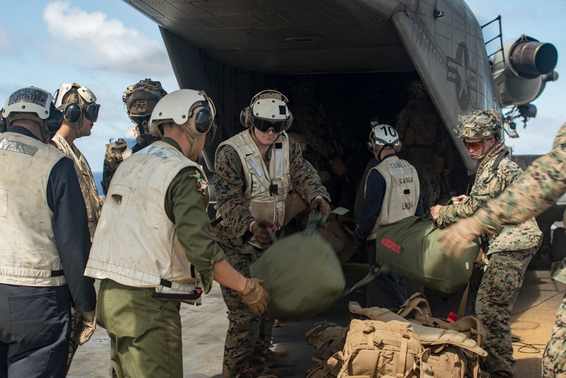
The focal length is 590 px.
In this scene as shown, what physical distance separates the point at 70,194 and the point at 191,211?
743mm

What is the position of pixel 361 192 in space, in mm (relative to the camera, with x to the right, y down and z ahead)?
(771, 33, 5766)

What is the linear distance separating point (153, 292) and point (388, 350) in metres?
1.29

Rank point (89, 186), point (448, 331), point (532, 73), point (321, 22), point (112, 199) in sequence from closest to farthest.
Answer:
point (112, 199) < point (448, 331) < point (89, 186) < point (321, 22) < point (532, 73)

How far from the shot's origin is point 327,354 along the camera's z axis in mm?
3494

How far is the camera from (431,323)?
356 centimetres

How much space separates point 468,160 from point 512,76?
3.91 meters

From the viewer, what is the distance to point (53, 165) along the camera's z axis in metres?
2.86

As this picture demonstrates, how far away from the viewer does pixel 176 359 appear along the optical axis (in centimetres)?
261

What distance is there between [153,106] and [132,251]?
2058mm

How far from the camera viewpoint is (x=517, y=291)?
3812mm

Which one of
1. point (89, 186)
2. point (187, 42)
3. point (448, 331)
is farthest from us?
point (187, 42)

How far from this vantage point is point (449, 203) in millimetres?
4289

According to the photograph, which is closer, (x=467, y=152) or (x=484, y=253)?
(x=484, y=253)

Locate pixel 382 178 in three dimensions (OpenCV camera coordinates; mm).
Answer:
(816, -83, 4789)

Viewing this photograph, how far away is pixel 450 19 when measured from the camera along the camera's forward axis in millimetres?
5836

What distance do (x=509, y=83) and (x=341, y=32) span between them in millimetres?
5464

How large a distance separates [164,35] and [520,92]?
666 cm

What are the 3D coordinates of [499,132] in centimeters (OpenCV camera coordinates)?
(154, -40, 417)

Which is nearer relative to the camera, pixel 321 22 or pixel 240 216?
pixel 240 216

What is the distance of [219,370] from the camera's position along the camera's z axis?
435cm

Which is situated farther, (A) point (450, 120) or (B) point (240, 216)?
(A) point (450, 120)

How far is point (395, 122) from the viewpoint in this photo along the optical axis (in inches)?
321
